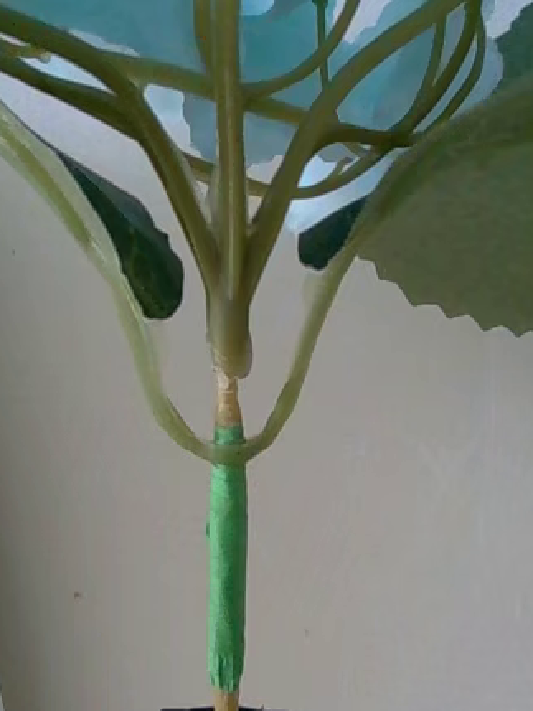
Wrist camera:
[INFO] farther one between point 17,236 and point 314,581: Point 314,581.
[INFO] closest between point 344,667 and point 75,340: Point 75,340.
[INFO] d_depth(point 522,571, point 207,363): 3.0 centimeters.
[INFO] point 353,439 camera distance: 21.0 centimeters.
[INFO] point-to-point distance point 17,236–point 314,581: 14.6 centimeters.
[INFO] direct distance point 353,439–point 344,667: 8.6 centimeters.
